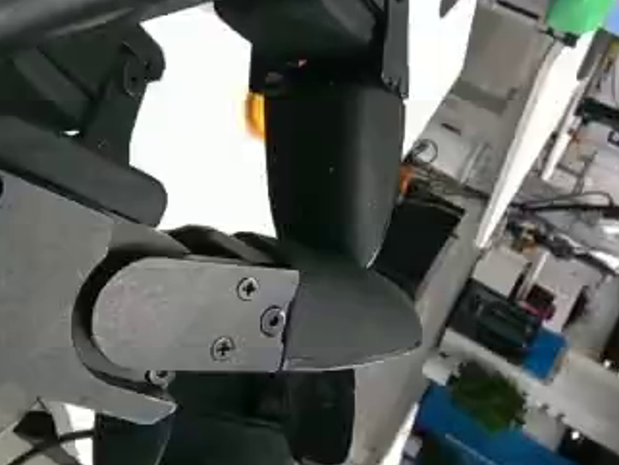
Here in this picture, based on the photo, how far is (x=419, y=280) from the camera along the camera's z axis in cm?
265.8

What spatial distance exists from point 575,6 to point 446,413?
5.054 m

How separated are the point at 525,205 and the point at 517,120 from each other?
1210 mm

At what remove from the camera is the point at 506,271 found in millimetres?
5404

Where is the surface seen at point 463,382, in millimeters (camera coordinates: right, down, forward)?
(1085, 1057, 5490)

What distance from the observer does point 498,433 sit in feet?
18.306

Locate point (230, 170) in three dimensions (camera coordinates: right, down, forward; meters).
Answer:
(-0.047, -0.037, 0.453)

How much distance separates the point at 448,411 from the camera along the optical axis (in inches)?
224.35

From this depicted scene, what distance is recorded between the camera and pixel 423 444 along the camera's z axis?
5817 millimetres

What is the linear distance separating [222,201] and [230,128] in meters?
0.058

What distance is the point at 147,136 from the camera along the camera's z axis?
356mm

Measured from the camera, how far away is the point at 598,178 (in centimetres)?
421.5

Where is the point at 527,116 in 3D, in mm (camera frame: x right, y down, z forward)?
(359, -193, 1247)

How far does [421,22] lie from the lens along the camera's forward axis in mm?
641

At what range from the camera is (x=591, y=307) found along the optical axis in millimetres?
5341

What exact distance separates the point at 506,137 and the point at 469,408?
4.465m
